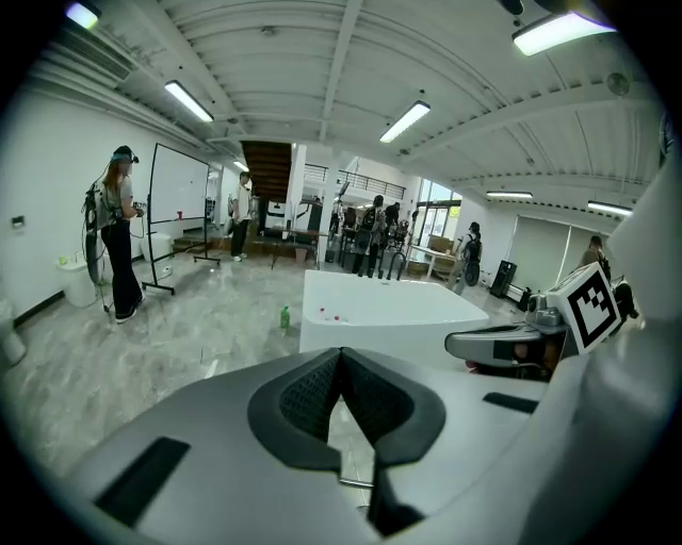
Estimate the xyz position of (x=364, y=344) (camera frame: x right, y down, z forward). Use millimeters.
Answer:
(129, 413, 837)

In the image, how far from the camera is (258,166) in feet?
12.832

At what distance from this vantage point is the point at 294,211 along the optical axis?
12.930ft

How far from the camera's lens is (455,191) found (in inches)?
160.06

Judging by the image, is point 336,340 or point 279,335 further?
point 279,335

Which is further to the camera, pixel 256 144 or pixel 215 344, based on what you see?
pixel 256 144

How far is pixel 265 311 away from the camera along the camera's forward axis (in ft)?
5.483

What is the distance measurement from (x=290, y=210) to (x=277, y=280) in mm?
2158

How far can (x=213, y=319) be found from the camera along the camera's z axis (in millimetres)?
1321

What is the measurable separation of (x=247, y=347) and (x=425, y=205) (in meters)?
6.118

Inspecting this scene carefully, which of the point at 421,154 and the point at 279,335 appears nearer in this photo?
the point at 279,335

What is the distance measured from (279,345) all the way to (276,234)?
11.947 ft

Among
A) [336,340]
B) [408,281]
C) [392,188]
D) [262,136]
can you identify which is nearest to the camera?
[336,340]

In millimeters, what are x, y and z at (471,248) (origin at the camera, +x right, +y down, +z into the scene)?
(2267, -371, 2362)

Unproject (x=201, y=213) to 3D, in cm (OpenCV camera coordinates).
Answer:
(-240.8, -97.4, 218.6)

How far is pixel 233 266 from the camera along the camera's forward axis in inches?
107.06

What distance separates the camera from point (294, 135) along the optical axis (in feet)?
9.877

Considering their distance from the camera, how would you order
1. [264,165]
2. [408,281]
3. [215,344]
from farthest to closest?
[264,165], [408,281], [215,344]

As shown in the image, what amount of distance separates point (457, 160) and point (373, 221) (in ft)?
8.993

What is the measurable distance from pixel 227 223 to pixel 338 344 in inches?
133.19

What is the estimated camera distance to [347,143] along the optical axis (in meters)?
3.309

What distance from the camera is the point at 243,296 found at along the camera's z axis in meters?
1.852

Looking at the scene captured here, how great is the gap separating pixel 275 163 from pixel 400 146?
10.929 ft
